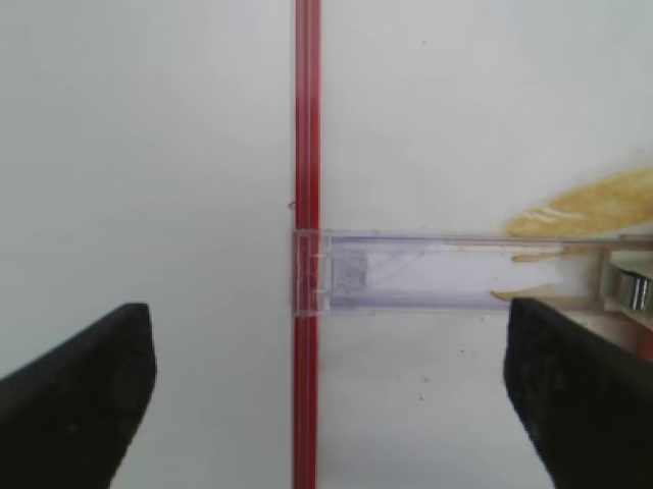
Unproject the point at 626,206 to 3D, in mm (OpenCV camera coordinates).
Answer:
(127, -6, 215)

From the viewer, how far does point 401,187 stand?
215mm

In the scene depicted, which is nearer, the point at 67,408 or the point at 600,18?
the point at 67,408

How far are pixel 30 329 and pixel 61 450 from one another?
6.83 inches

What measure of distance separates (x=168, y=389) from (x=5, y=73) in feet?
0.505

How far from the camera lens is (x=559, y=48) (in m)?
0.203

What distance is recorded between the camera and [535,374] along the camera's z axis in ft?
0.348

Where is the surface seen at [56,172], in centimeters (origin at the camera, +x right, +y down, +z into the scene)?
(-11.6, -2.1, 21.5)

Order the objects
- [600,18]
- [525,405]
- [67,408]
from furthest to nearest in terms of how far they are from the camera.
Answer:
[600,18], [525,405], [67,408]

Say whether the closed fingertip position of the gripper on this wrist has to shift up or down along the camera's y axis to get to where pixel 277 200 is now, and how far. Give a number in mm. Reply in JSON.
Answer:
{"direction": "up", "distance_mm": 37}

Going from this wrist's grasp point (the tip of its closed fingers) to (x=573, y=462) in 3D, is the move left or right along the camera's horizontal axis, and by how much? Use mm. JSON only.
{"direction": "right", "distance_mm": 44}

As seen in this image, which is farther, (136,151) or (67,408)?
(136,151)

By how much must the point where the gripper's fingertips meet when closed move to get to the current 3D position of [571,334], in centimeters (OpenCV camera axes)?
(4.6, -0.6, -2.5)

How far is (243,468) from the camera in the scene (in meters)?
0.243

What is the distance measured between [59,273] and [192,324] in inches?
2.46

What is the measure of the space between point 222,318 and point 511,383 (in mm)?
142

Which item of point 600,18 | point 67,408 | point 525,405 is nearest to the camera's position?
point 67,408

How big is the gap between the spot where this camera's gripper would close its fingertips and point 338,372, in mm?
119

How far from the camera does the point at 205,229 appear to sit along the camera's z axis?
219 millimetres

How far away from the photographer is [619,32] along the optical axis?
7.91 inches

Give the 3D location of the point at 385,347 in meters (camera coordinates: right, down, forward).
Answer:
(0.026, 0.058, 0.229)

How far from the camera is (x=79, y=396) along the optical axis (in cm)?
8.8

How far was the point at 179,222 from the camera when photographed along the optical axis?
0.219 m

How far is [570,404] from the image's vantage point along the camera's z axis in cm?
9.3

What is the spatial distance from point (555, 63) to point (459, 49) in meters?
0.039

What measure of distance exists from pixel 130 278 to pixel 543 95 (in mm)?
194
